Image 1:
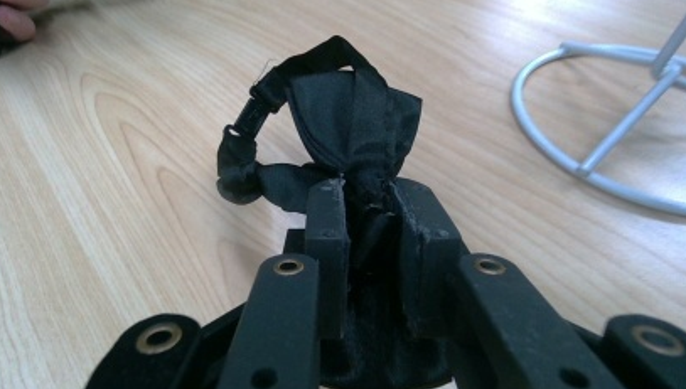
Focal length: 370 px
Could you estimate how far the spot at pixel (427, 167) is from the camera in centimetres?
18.1 cm
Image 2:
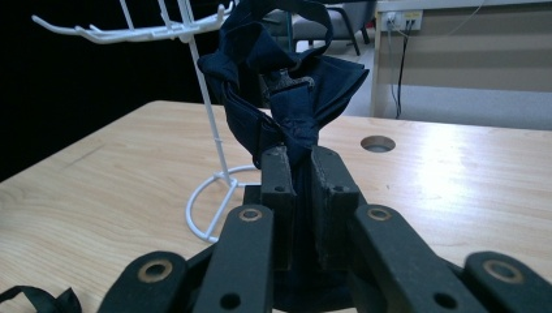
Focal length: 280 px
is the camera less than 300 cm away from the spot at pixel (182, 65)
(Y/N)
Y
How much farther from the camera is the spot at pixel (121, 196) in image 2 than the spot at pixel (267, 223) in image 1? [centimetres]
22.6 cm
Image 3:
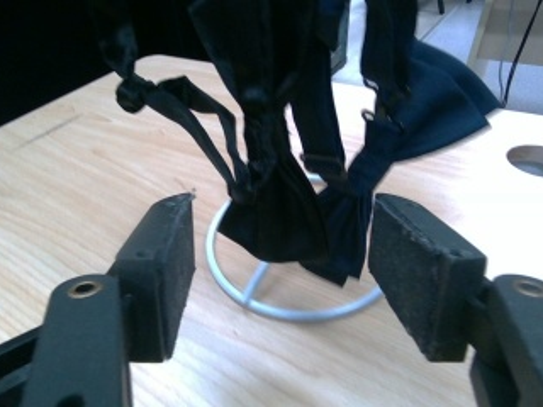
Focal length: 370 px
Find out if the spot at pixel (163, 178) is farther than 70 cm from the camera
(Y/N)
N
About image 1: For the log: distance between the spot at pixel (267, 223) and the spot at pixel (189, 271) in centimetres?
3.7 cm
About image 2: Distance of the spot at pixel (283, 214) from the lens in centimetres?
7.7 cm
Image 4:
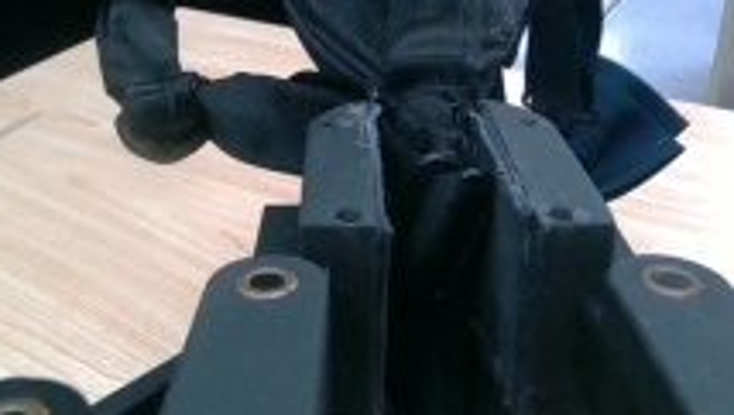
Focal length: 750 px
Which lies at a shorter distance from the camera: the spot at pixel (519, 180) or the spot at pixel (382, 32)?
the spot at pixel (519, 180)
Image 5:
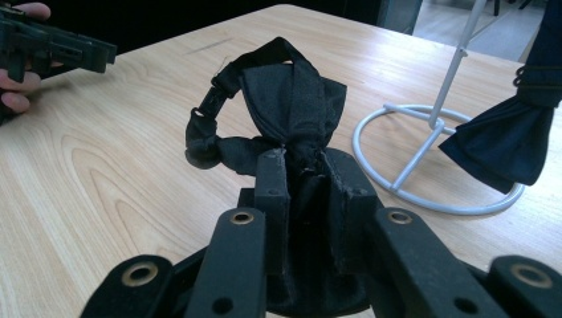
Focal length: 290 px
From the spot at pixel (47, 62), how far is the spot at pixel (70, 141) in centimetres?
10.7 cm
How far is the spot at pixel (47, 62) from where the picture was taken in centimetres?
30.3 cm
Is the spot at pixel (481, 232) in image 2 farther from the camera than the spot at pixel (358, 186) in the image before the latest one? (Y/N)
Y
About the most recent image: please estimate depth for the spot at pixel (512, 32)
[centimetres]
218.1 cm
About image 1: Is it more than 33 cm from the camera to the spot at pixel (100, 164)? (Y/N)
N
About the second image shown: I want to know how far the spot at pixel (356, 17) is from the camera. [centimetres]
297.6 cm
